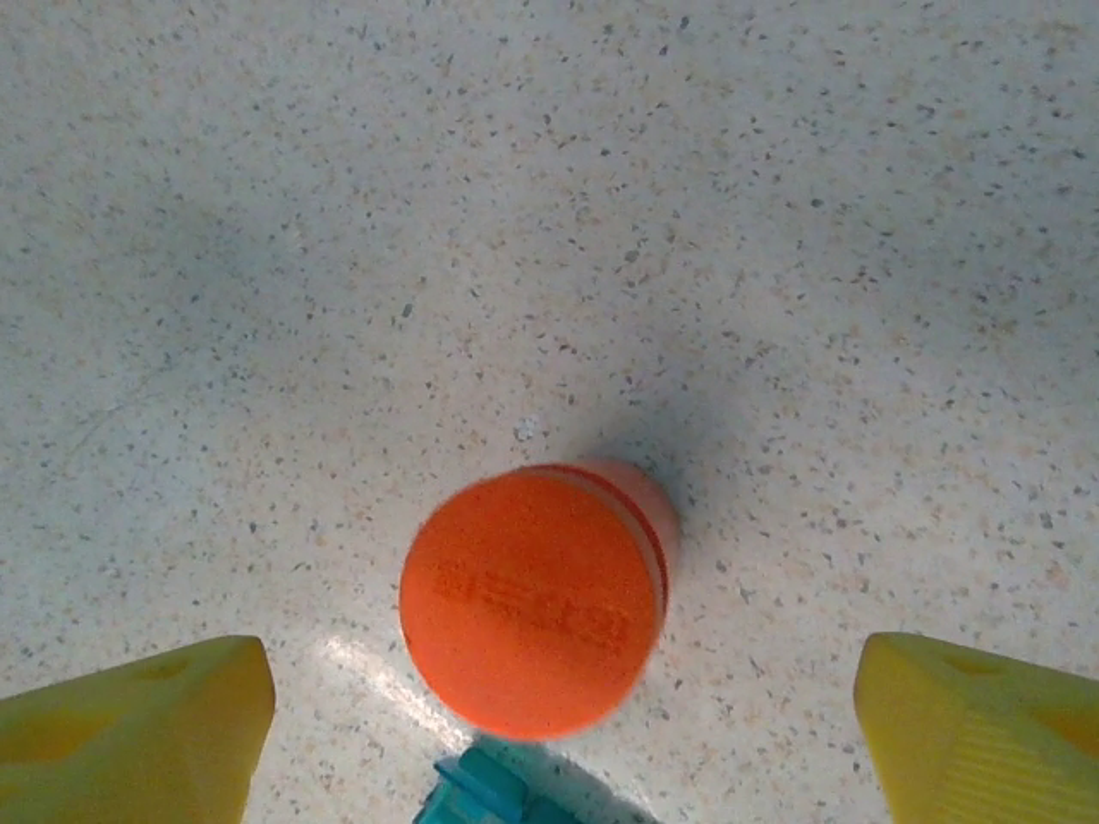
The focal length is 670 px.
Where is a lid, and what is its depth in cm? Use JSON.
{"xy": [533, 605], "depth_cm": 12.6}
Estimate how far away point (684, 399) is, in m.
0.23
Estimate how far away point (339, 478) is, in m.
0.26
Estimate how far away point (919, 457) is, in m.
0.21
